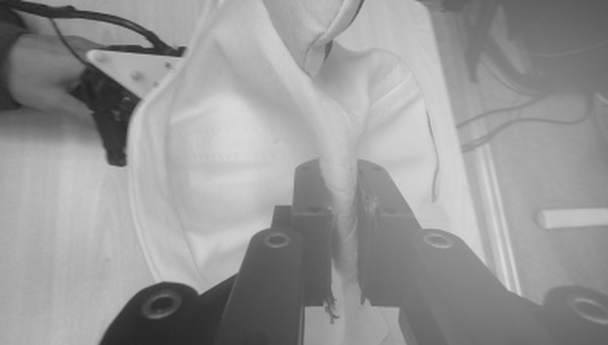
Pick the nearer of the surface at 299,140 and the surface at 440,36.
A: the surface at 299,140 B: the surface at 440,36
A: the surface at 299,140
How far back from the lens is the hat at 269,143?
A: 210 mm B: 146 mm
B: 146 mm
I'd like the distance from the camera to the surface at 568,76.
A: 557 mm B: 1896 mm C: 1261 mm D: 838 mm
C: 1261 mm
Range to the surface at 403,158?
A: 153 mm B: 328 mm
A: 153 mm
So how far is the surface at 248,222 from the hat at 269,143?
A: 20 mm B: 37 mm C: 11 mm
B: 37 mm
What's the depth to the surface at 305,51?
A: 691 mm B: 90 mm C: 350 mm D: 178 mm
B: 90 mm
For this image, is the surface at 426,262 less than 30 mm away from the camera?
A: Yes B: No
B: No
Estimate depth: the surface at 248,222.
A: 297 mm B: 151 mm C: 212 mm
B: 151 mm
